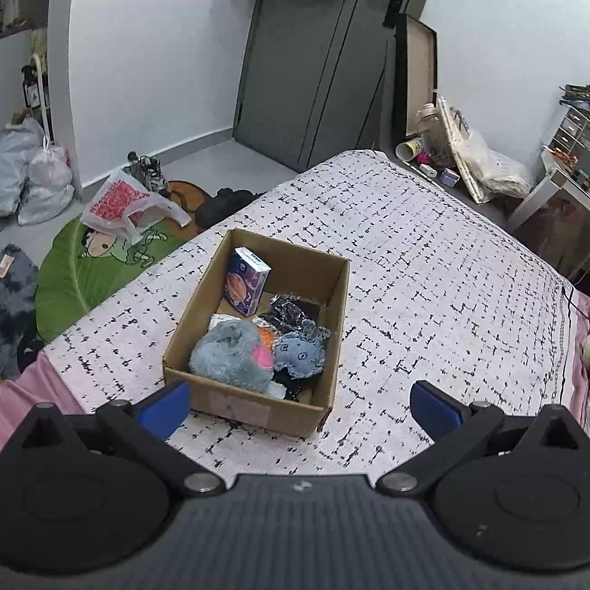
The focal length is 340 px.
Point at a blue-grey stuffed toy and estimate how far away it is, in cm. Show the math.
Pixel: (298, 351)
Opposite edges: (294, 378), (305, 319)
Apparent size = sqrt((305 - 294)^2 + (378 - 319)^2) = 60 px
Actual size ≈ 6.6 cm
Distance = focal length * actual size / apparent size = 340 * 6.6 / 60 = 37.4 cm
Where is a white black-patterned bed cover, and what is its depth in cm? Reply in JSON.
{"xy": [452, 304], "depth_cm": 51.3}
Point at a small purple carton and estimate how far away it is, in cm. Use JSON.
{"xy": [248, 273], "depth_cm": 38.7}
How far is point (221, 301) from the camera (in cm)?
43.1
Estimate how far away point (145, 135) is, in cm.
119.5
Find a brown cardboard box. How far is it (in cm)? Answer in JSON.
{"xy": [308, 273], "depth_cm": 42.0}
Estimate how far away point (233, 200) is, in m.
1.210
